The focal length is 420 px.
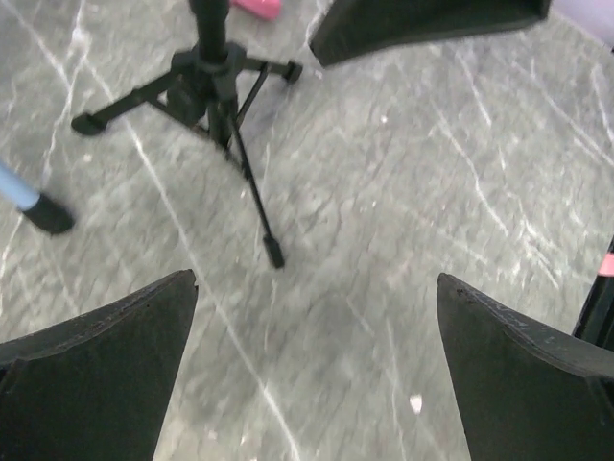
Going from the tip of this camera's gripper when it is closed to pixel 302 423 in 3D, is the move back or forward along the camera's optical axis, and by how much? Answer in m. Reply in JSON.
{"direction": "forward", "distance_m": 0.098}

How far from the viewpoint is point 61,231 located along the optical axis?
26.5 cm

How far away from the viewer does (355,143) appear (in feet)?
1.075

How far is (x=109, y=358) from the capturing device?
0.094 meters

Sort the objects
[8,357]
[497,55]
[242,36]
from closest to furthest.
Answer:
1. [8,357]
2. [242,36]
3. [497,55]

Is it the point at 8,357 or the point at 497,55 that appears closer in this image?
the point at 8,357

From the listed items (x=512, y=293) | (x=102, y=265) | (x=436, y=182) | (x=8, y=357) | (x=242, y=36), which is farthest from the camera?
(x=242, y=36)

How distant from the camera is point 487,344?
97 millimetres

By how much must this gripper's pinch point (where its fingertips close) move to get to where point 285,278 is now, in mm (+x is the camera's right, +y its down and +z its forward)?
(-17, 13, 130)

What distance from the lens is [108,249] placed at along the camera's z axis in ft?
0.888

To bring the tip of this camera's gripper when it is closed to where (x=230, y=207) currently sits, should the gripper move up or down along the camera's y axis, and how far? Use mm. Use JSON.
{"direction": "up", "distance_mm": 34}

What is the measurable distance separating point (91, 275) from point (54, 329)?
0.608 feet

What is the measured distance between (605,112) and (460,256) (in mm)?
238

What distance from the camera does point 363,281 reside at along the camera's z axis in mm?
286

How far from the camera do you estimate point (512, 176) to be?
13.33 inches

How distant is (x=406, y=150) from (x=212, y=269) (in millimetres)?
178

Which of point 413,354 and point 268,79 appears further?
point 268,79

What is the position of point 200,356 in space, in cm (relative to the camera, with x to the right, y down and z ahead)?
(-6.4, 7.6, 25.3)

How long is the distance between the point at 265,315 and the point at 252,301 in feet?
0.041

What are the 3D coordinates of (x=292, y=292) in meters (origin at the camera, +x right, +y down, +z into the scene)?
(-0.009, 0.041, 0.276)

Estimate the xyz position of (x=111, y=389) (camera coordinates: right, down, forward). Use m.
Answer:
(-0.044, 0.036, 0.096)

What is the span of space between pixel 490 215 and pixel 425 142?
79 millimetres

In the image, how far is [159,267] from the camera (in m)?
0.270

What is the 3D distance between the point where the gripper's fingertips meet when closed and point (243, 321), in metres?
0.129

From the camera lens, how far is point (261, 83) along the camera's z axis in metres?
0.332

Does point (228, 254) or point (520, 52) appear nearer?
point (228, 254)

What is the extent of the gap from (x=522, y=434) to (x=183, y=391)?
20.8cm
